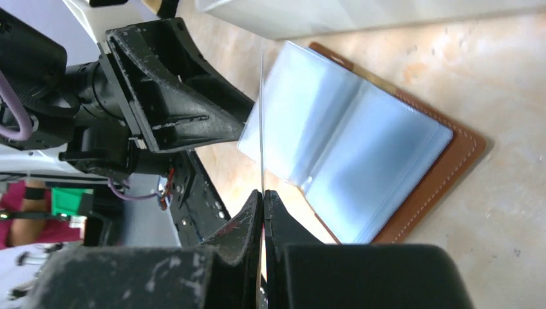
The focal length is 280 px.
* **the surface at column 157, row 194 distance to camera:** 529 mm.
* **the surface at column 119, row 111 distance to camera:** 250 mm.
* **the surface at column 159, row 224 distance to camera:** 511 mm.
* **the surface at column 86, row 91 distance to camera:** 248 mm.
* **the surface at column 396, row 18 distance to camera:** 168 mm.
* **the surface at column 188, row 204 distance to camera:** 413 mm.
